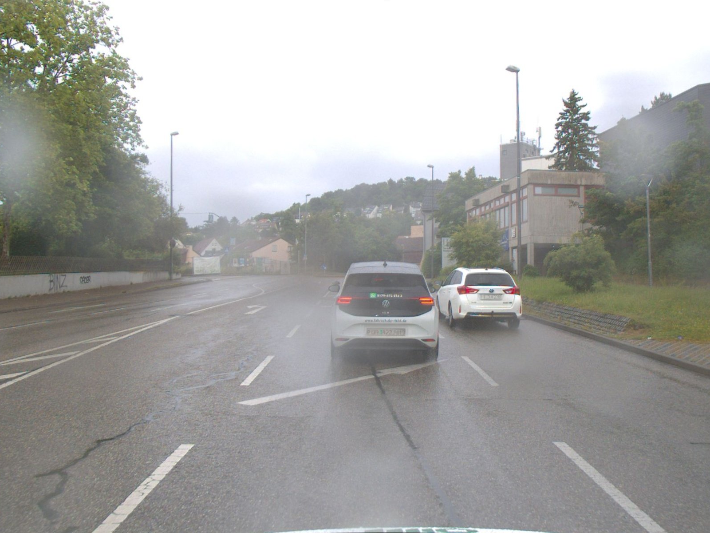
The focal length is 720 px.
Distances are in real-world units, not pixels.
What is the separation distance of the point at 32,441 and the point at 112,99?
3712 centimetres

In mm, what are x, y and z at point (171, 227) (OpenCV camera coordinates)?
(-12941, -2625, 51274)

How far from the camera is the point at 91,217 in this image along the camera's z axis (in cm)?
3399

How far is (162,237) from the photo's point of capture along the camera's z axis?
5174 centimetres

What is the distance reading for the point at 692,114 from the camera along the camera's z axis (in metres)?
34.2

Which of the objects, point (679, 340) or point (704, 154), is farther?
point (704, 154)

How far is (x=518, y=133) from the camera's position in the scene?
3303 cm

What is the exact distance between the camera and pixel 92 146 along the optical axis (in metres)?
33.6

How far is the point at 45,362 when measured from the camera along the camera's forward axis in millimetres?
11240

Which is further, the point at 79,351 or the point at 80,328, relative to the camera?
the point at 80,328

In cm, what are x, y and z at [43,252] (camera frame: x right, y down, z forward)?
(-1585, -65, 3719)

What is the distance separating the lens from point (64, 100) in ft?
99.0

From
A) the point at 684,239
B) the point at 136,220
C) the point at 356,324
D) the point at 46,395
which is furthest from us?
the point at 136,220

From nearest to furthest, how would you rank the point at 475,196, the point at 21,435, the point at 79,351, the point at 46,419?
the point at 21,435 → the point at 46,419 → the point at 79,351 → the point at 475,196

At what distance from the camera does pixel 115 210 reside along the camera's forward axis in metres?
42.5

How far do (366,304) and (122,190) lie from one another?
105 ft

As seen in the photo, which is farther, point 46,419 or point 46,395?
point 46,395

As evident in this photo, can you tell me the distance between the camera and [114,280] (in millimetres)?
41404

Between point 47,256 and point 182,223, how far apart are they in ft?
48.3

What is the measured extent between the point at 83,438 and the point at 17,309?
2048 centimetres

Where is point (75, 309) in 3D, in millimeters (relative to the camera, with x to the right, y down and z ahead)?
(-9696, 1422, 25310)

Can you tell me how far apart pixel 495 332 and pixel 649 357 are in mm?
5050

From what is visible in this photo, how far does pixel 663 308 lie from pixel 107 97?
30.3 meters
